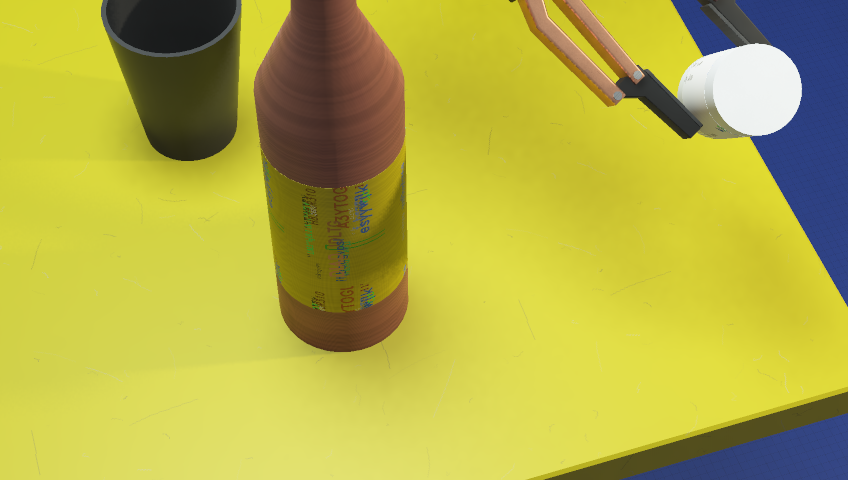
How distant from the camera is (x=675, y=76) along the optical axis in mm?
1121

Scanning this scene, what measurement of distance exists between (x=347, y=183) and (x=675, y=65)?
1.108 ft

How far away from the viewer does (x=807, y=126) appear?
192.0cm

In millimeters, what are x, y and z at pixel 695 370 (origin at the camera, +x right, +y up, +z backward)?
(155, -75, -984)

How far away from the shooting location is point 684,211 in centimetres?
105.4

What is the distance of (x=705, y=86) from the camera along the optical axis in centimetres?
87.4

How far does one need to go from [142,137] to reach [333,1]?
1.062 feet

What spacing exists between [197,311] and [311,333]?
0.07 m

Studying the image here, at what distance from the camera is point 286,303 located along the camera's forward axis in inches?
38.64

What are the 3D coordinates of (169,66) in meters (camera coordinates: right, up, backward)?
(-0.147, 0.100, -0.994)

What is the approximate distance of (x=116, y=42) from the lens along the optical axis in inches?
39.15

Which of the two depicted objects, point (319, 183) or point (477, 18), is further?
point (477, 18)

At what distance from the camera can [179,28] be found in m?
1.07

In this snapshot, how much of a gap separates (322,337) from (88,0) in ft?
1.08

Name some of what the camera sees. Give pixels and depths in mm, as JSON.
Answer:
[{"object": "cup", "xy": [181, 83], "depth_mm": 1009}]

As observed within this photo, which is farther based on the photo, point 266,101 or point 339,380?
point 339,380

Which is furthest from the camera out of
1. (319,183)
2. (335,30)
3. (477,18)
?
(477,18)

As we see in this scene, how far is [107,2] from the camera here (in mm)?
1013
